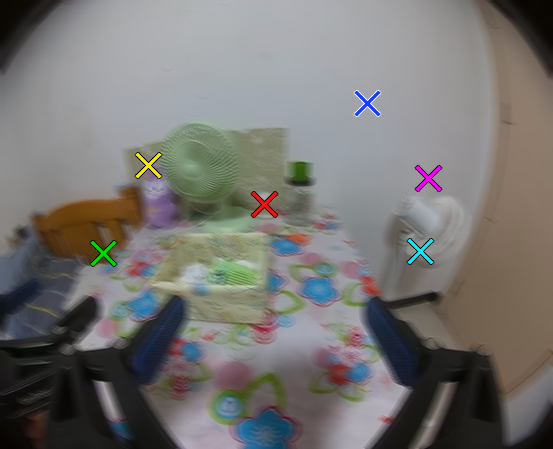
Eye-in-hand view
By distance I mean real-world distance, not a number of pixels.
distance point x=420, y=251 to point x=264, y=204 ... 57.7 centimetres
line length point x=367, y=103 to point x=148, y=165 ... 80.7 centimetres
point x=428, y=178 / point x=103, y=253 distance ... 155.8 centimetres
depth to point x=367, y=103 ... 57.1 centimetres
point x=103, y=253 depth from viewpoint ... 80.9 centimetres
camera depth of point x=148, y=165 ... 65.5 centimetres
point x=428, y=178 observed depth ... 70.9 centimetres
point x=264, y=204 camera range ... 67.7 centimetres
